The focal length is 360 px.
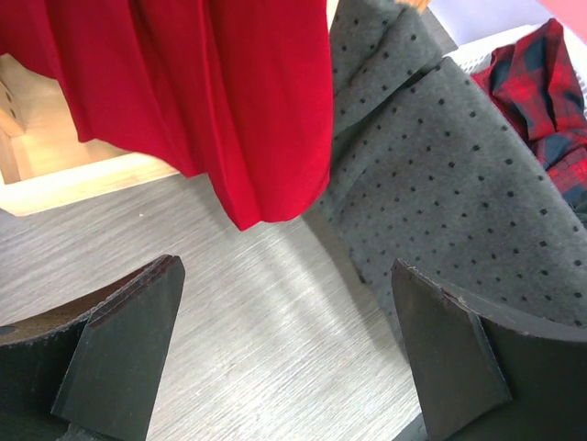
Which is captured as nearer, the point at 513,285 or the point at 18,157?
the point at 513,285

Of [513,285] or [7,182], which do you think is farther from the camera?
[7,182]

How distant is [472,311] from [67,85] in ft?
1.090

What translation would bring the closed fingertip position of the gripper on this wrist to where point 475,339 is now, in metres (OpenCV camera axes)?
(0.045, 0.009, -0.066)

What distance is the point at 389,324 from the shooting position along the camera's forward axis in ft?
1.427

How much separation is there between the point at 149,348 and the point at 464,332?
3.67 inches

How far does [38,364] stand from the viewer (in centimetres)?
6.4

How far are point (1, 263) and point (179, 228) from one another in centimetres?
18.5

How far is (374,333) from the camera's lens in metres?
0.449

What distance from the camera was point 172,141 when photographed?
0.325 metres

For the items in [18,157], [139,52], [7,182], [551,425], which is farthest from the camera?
[18,157]

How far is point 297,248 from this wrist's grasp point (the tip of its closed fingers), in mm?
307

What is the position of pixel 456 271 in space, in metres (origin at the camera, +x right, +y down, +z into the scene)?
(0.134, 0.041, 0.298)

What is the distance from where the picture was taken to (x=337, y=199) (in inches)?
15.12

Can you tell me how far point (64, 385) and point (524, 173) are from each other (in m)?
0.267

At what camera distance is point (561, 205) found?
232 millimetres

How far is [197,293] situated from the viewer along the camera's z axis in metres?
0.414

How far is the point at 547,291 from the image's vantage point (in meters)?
0.248

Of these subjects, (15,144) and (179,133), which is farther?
(15,144)

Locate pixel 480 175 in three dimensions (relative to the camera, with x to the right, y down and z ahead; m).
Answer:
(0.133, -0.033, 0.255)

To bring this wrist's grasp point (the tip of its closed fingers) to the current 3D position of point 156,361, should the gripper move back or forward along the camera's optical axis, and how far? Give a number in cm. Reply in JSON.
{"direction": "back", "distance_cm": 2.8}

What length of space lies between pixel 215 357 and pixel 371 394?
0.191 m

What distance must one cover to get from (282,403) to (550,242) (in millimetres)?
313

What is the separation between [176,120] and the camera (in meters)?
0.298

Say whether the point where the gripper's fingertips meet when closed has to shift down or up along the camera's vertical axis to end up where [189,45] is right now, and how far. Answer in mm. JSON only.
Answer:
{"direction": "up", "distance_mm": 121}

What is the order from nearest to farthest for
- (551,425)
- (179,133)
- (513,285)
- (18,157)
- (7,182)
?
1. (551,425)
2. (513,285)
3. (179,133)
4. (7,182)
5. (18,157)

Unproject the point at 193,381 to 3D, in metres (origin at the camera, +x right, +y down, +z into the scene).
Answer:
(-0.109, 0.173, 0.389)
